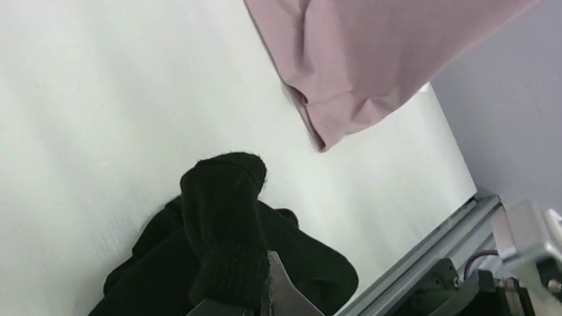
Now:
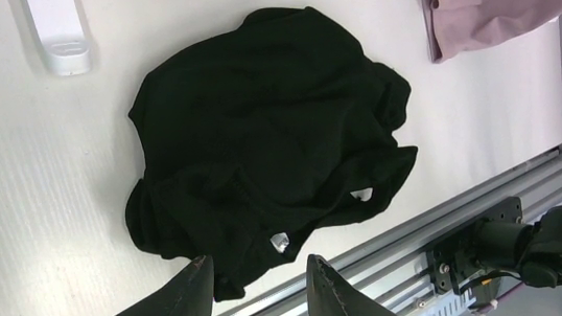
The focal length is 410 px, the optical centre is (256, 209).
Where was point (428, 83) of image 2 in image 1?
[322, 171]
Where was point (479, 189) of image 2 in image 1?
[407, 261]
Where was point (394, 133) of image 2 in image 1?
[297, 230]
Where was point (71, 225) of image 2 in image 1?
out of view
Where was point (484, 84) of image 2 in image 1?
[379, 159]
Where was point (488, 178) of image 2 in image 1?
[412, 247]
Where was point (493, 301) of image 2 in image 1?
out of view
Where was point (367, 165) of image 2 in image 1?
hidden
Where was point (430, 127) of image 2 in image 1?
[335, 213]
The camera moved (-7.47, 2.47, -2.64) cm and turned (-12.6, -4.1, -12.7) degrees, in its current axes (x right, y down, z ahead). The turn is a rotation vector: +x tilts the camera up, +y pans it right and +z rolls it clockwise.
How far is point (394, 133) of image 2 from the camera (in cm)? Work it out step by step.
Same point in image 1: (297, 230)
Lens distortion: small
Without the rotation = (297, 230) rotated by (12.6, 4.1, 12.7) degrees = (332, 152)
Shift in x = 332 - 394 = -62 px
Pixels from centre = 332 - 256 = 76 px
Depth = (focal length × move right - pixels from centre × move ahead) / shift = (410 × (-7.47) - 76 × (-2.64)) / (-62) = (-3062.7 - (-200.64)) / (-62) = -2862.06 / (-62) = 46.2 cm
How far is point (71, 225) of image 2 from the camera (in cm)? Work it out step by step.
Same point in image 1: out of view, so can't triangulate
Depth ≈ 29.9 cm
